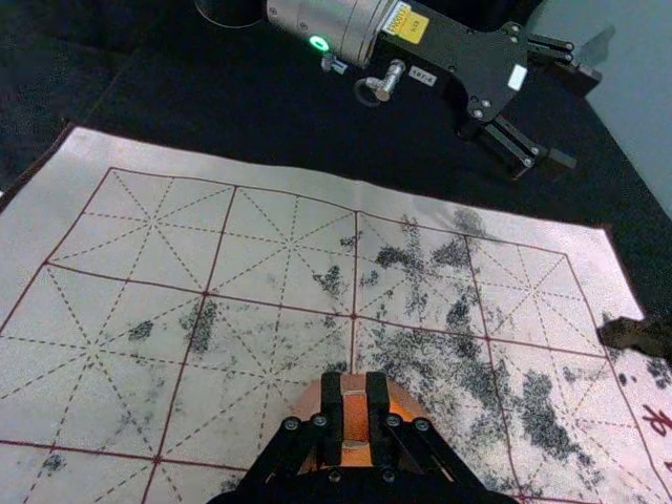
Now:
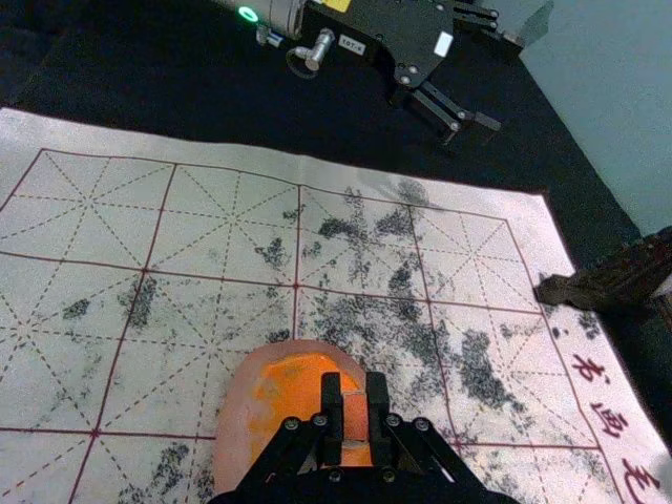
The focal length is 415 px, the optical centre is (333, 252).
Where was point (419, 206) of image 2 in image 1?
[476, 236]
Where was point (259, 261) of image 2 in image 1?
[317, 289]
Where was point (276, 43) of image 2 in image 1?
[341, 70]
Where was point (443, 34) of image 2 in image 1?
[517, 66]
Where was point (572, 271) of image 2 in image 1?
[640, 314]
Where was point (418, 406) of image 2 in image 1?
[479, 452]
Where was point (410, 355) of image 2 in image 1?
[469, 395]
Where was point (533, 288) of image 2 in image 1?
[597, 329]
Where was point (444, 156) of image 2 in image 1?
[501, 185]
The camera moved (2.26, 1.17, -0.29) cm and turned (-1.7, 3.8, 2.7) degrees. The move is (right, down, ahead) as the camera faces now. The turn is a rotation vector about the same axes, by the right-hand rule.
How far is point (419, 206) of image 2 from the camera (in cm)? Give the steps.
Same point in image 1: (476, 236)
Lens distortion: small
Corrected for the turn = (476, 236) rotated by (1.7, -3.8, -2.7) degrees = (445, 218)
Parallax in x = 445 - 419 = 26 px
Pixels from centre = 445 - 333 = 112 px
Depth = (focal length * move right - pixels from centre * move ahead) / parallax = (415 * 2.26 - 112 * (-0.29)) / 26 = (937.9 - (-32.48)) / 26 = 970.38 / 26 = 37.3 cm
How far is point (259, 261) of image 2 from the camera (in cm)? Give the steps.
Same point in image 1: (317, 289)
Lens distortion: small
Corrected for the turn = (317, 289) rotated by (1.7, -3.8, -2.7) degrees = (291, 278)
Parallax in x = 291 - 259 = 32 px
Pixels from centre = 291 - 333 = -42 px
Depth = (focal length * move right - pixels from centre * move ahead) / parallax = (415 * 2.26 - (-42) * (-0.29)) / 32 = (937.9 - 12.18) / 32 = 925.72 / 32 = 28.9 cm
